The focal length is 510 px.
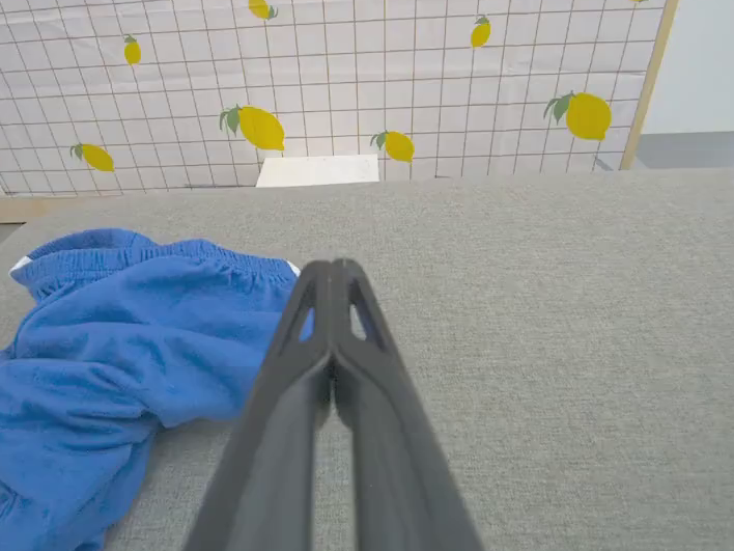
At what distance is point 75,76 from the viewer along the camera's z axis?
83.0cm

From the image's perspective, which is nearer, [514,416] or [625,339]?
[514,416]

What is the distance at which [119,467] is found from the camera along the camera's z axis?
200 mm

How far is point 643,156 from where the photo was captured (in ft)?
3.817

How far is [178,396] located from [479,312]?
0.590 ft

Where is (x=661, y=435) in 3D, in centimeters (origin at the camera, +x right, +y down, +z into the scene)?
(13.4, 7.3, 25.1)

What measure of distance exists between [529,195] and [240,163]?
0.672 metres

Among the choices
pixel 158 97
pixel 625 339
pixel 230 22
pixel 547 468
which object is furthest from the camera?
pixel 158 97

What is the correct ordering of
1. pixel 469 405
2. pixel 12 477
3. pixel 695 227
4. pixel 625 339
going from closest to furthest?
pixel 12 477
pixel 469 405
pixel 625 339
pixel 695 227

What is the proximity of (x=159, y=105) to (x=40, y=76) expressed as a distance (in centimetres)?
21.5

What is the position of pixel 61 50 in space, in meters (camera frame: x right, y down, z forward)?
(-0.529, -0.391, 0.800)

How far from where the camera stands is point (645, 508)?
8.94 inches

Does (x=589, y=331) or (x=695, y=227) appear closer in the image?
(x=589, y=331)

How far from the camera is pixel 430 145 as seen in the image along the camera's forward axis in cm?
94.5

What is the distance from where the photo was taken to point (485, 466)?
0.240 metres

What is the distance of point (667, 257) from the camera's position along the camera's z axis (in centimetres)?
35.3

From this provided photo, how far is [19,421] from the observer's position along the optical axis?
0.192m

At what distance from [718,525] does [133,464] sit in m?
0.243

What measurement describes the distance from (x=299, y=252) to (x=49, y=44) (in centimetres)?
75.8

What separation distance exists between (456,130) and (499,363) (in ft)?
2.362

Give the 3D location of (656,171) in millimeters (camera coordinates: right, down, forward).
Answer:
(251, -92, 463)

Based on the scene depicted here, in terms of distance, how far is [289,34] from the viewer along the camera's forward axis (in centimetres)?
80.7

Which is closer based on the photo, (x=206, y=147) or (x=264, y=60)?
(x=264, y=60)
